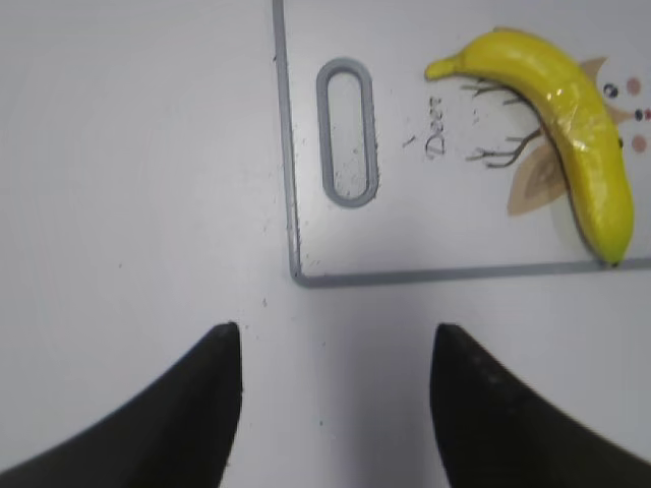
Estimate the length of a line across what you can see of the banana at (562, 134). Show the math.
Actual span ≈ 14.8 cm
Edge pixels: (473, 41), (633, 207)
Apparent span = sqrt((633 - 473)^2 + (207 - 41)^2) = 231 px
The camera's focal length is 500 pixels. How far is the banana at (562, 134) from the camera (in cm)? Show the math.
Depth = focal length * actual span / apparent span = 500 * 14.8 / 231 = 32.0 cm
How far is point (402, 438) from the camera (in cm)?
36.0
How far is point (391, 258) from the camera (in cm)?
35.7
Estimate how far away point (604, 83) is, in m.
0.349
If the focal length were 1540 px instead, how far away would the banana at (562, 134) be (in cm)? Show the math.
Depth = focal length * actual span / apparent span = 1540 * 14.8 / 231 = 98.7 cm
